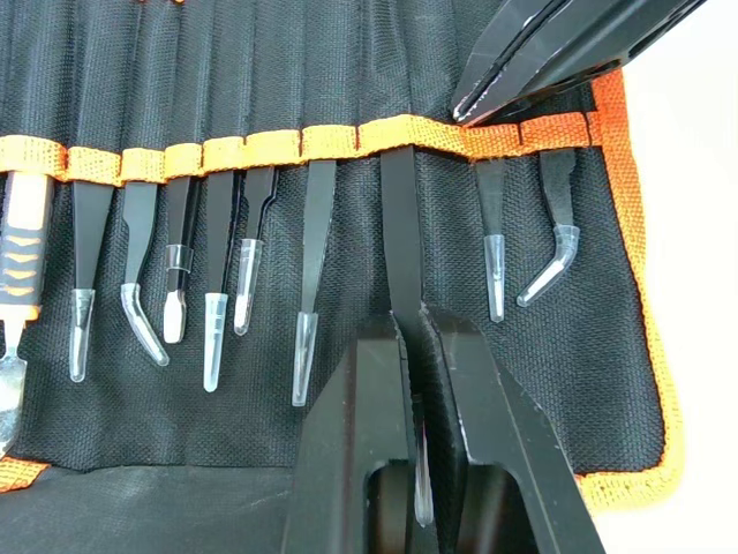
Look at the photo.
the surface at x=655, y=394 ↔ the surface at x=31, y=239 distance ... 16.7 cm
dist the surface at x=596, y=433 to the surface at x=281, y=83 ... 12.5 cm
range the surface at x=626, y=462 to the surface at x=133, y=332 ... 13.2 cm
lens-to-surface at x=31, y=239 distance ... 12.5 cm
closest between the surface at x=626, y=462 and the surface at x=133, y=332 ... the surface at x=626, y=462
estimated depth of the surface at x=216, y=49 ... 13.7 cm
